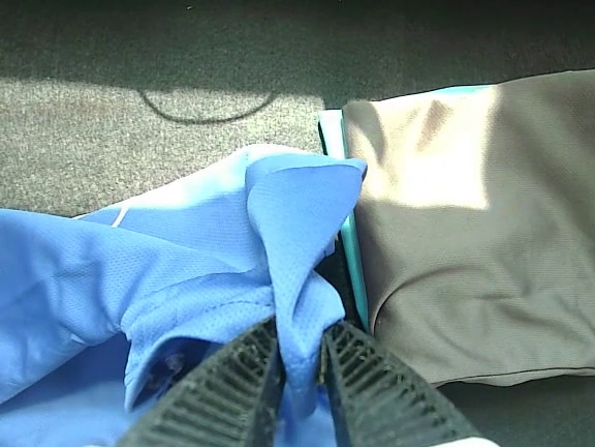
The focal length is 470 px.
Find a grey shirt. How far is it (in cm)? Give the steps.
Location: (496, 229)
Opposite edges: (501, 82), (536, 377)
Size in pixels = √((536 - 501)² + (377 - 82)²) = 297 px
Real size ≈ 15.1 cm
Depth = focal length × real size / size in pixels = 470 × 15.1 / 297 = 23.9 cm
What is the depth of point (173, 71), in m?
0.28
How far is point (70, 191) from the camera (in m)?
0.27
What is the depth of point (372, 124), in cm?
25.0
